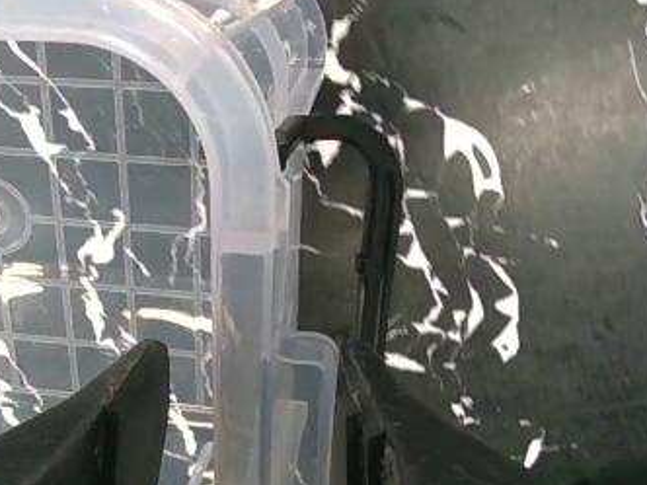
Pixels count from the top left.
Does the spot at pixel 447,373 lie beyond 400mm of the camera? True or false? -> false
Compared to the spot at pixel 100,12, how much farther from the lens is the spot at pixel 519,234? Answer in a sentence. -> The depth gap between the spot at pixel 100,12 and the farther spot at pixel 519,234 is 129mm.
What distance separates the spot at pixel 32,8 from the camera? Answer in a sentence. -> The range from the camera to the spot at pixel 32,8 is 97mm.
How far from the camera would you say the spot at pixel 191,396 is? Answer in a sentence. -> The distance from the camera to the spot at pixel 191,396 is 257mm.
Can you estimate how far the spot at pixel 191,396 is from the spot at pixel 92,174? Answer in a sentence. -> A string stretched from the spot at pixel 92,174 to the spot at pixel 191,396 would measure 82mm.
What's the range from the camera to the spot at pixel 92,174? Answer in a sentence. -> The distance from the camera to the spot at pixel 92,174 is 229mm.
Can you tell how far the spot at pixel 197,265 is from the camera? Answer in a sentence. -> From the viewpoint of this photo, the spot at pixel 197,265 is 238mm away.
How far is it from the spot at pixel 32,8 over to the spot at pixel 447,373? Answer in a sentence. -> As the crow flies, the spot at pixel 32,8 to the spot at pixel 447,373 is 181mm.
